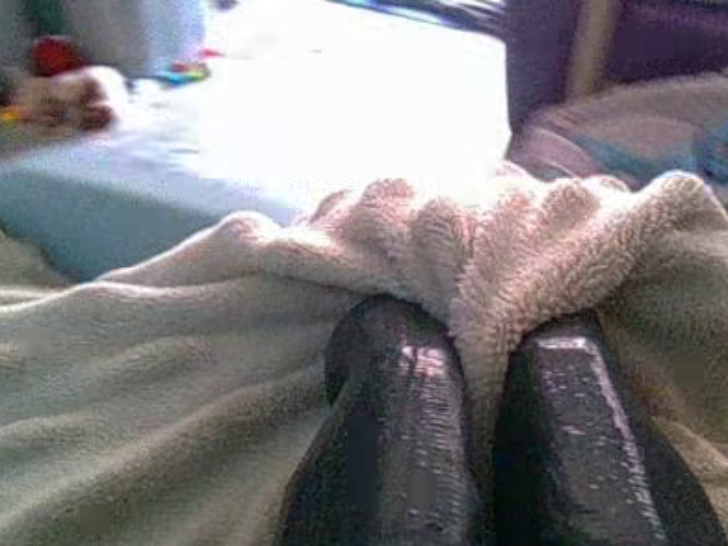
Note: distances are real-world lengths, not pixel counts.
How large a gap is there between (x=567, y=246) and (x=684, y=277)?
0.071 ft

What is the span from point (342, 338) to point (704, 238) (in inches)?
1.97

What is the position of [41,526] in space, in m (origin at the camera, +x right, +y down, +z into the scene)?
(-0.037, 0.029, 0.090)

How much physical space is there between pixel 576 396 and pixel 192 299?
72mm

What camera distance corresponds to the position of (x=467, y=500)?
0.06 metres

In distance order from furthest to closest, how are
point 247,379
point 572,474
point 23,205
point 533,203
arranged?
point 23,205
point 247,379
point 533,203
point 572,474

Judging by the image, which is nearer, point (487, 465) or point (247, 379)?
point (487, 465)

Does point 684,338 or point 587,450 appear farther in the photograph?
point 684,338

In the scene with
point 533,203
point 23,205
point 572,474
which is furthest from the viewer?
point 23,205

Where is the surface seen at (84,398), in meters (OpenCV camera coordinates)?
(-0.042, 0.019, 0.119)

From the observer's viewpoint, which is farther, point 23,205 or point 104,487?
point 23,205

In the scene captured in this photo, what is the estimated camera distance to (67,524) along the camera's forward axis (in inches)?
3.55

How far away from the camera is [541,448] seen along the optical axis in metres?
0.07

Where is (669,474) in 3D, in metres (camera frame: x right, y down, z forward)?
(0.026, 0.017, 0.062)

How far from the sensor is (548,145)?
119.9 centimetres

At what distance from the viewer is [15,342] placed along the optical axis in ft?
0.44

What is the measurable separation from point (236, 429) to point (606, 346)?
0.05 meters

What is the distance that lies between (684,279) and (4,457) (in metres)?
0.09

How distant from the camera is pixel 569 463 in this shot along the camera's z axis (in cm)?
6.2

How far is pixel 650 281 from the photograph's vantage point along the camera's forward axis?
0.317 feet

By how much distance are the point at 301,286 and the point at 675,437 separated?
0.180 feet

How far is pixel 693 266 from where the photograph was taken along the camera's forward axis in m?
0.10

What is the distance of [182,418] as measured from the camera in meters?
0.11
